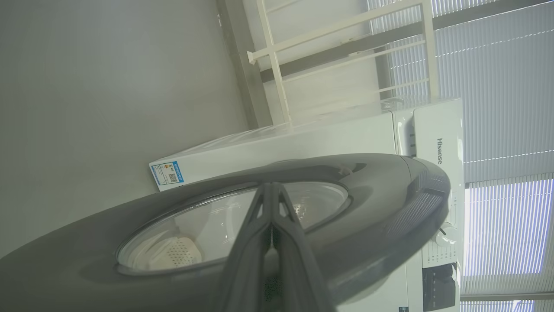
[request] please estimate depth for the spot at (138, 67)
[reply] Roughly 60.9 cm.
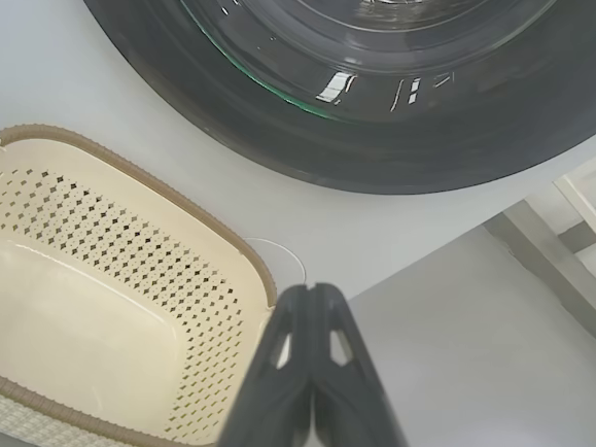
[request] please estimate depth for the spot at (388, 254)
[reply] Roughly 53.0 cm.
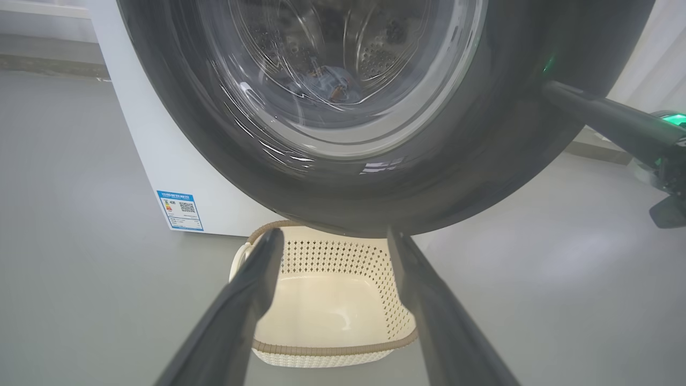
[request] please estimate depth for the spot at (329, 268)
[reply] Roughly 52.7 cm.
